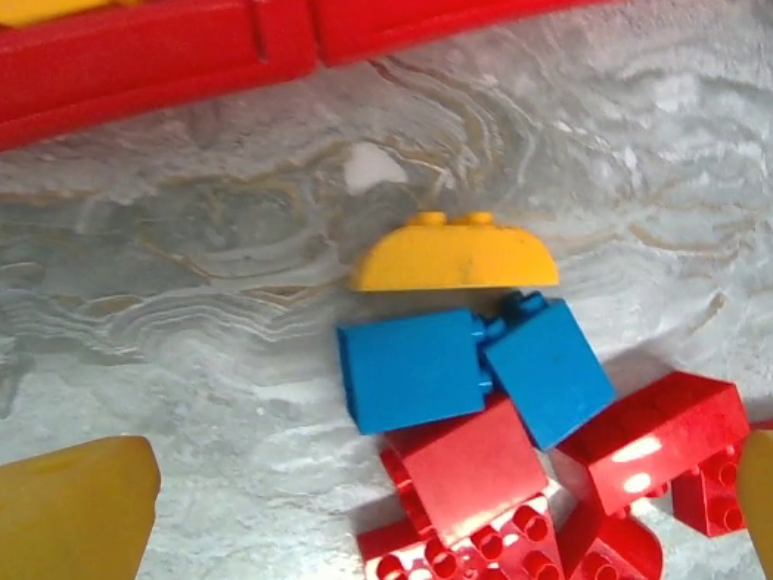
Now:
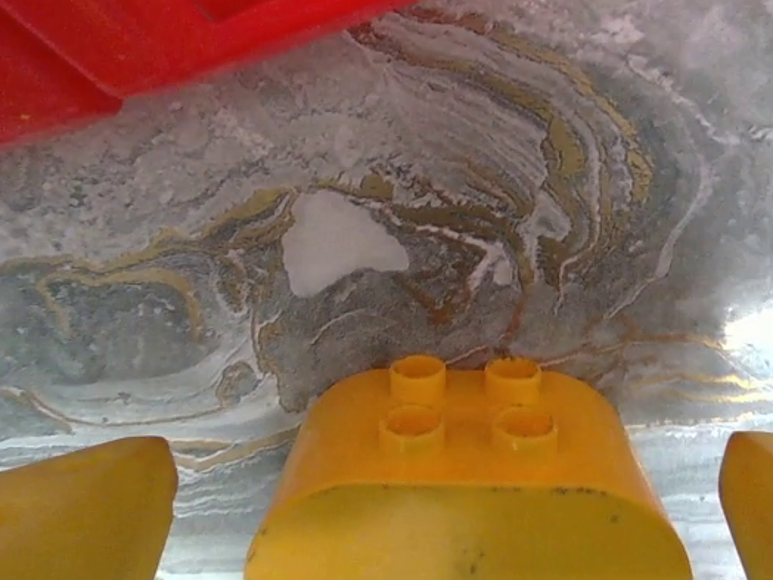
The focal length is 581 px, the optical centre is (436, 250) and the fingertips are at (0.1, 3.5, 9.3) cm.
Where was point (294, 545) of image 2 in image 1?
[387, 264]
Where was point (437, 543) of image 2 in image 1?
[452, 260]
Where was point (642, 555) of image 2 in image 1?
[535, 261]
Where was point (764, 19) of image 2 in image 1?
[542, 78]
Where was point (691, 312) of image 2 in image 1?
[535, 202]
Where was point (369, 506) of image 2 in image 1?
[421, 243]
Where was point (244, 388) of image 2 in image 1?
[318, 250]
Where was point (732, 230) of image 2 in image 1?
[546, 164]
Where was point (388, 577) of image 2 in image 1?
[430, 279]
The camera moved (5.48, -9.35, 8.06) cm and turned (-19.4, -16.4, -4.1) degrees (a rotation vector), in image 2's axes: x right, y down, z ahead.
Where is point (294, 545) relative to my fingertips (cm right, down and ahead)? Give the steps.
In image 1: (387, 264)
Lens distortion: small
Without the rotation = (387, 264) rotated by (19.4, 16.4, 4.1) degrees = (565, 61)
Parallax in y = 61 - 545 = -484 px
Pixels from centre = 61 - 250 = -189 px
Depth = (focal length * move down - pixels from centre * move ahead) / parallax = (581 * (-9.35) - (-189) * 8.06) / (-484) = (-5432.35 - (-1523.34)) / (-484) = -3909.01 / (-484) = 8.1 cm
Right of the camera = (x - centre x) * depth / focal length = (294 - 436) * 8.1 / 581 = -2.0 cm
Down from the camera = (y - centre y) * depth / focal length = (545 - 250) * 8.1 / 581 = 4.1 cm
From the fingertips = (right, down, depth) - fingertips = (-2.0, 4.1, 8.1) - (0.1, 3.5, 9.3) = (-2.1, 0.6, -1.2) cm
Between the fingers? maybe
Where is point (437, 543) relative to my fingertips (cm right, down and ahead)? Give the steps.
In image 1: (452, 260)
Lens distortion: small
Without the rotation = (452, 260) rotated by (19.4, 16.4, 4.1) degrees = (639, 58)
Parallax in y = 58 - 543 = -485 px
Pixels from centre = 58 - 250 = -192 px
Depth = (focal length * move down - pixels from centre * move ahead) / parallax = (581 * (-9.35) - (-192) * 8.06) / (-485) = (-5432.35 - (-1547.52)) / (-485) = -3884.83 / (-485) = 8.0 cm
Right of the camera = (x - centre x) * depth / focal length = (437 - 436) * 8.0 / 581 = 0.0 cm
Down from the camera = (y - centre y) * depth / focal length = (543 - 250) * 8.0 / 581 = 4.0 cm
From the fingertips = (right, down, depth) - fingertips = (0.0, 4.0, 8.0) - (0.1, 3.5, 9.3) = (-0.1, 0.5, -1.3) cm
Between the fingers? yes
